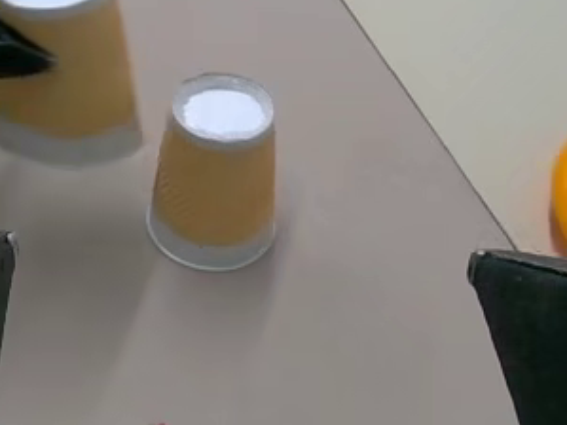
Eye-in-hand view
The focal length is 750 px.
Length of the straight line joining the held cup located at <55, 44> and the point at <374, 71>, in inches?
=> Roughly 10.7 in
Of the two, the point at <374, 71> and the point at <78, 40>, which one is farther back?
=> The point at <374, 71>
Which has the larger depth value, the point at <486, 55> or the point at <52, 36>?
=> The point at <486, 55>
What's the spatial distance between the point at <224, 167> and the point at <486, 55>, in inches?
=> Roughly 11.7 in
What's the length of the vector from the point at <205, 126> to the point at <52, 36>, in inches?
=> Roughly 3.2 in
distance from camera to the held cup located at <55, 44>, in inches?
=> Roughly 13.1 in
What's the distance to the point at <205, 126> from the camera position, in inches?
=> Roughly 13.7 in
